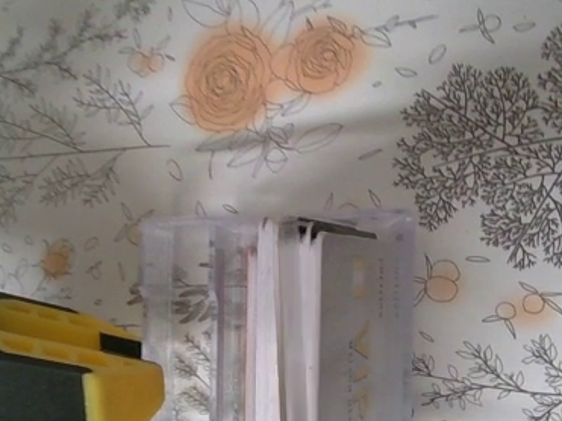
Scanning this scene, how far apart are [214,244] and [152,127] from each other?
2.42 inches

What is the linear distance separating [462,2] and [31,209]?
0.706 feet

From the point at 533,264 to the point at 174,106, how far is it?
0.520ft

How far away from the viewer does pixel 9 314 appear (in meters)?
0.21

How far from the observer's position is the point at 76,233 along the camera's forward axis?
27.8 cm

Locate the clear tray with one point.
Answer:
[376, 333]

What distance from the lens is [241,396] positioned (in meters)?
0.23

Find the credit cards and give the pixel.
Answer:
(281, 318)

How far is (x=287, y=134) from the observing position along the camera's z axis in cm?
23.8

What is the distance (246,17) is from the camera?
250 millimetres

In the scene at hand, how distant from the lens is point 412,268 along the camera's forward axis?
0.21 metres

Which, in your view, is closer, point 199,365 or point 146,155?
point 199,365

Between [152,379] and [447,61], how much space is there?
153 mm

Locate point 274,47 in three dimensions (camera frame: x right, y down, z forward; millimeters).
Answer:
(-2, -65, 244)

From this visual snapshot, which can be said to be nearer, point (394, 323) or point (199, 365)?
point (394, 323)

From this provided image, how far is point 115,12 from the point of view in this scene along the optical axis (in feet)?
0.92

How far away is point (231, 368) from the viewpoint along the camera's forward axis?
0.24 meters

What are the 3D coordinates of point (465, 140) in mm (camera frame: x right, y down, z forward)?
(65, -24, 210)

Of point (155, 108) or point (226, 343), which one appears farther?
point (155, 108)
